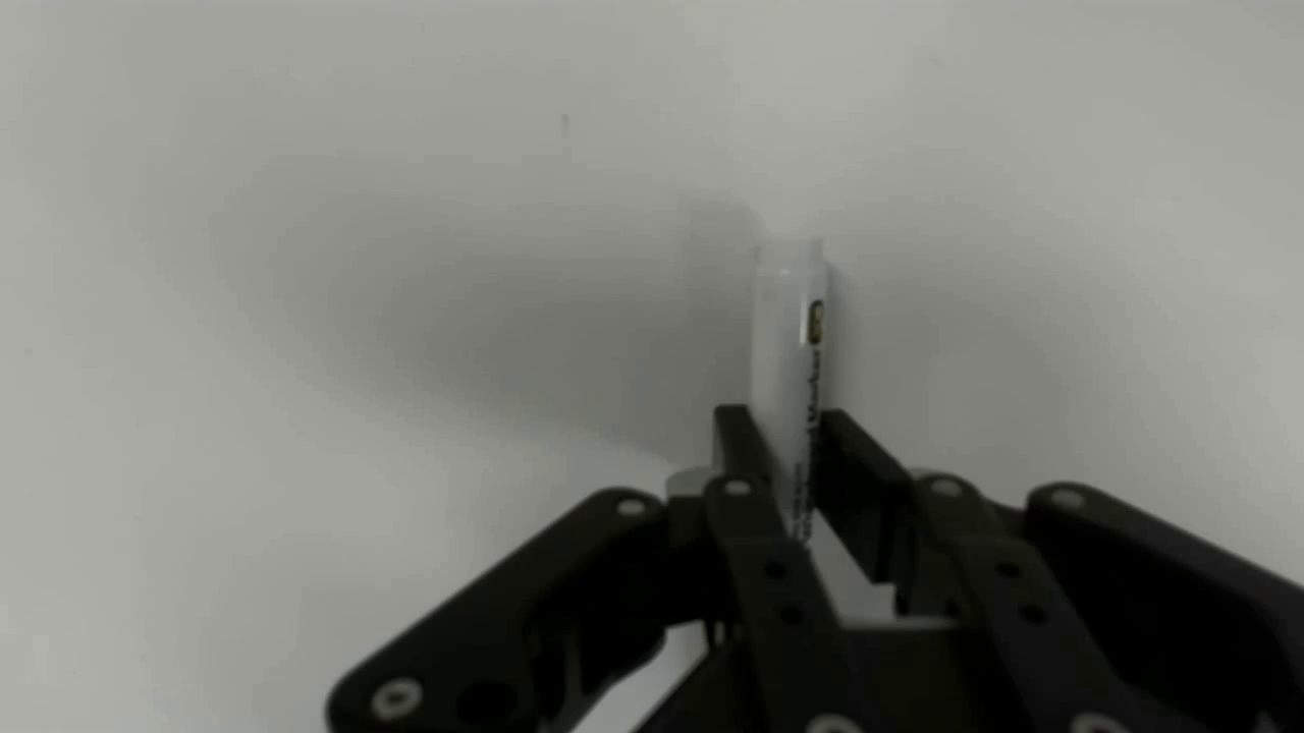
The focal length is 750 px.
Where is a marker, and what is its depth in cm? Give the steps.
Location: (790, 306)
Edges: (751, 386), (820, 391)
Span in the image = sqrt((820 - 751)**2 + (391 - 386)**2) = 69 px
Physical span ~ 1.5 cm
Depth = focal length * physical span / span in the image = 750 * 1.5 / 69 = 16.3 cm
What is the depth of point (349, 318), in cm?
18.2
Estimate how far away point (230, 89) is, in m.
0.171
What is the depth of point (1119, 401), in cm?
17.2
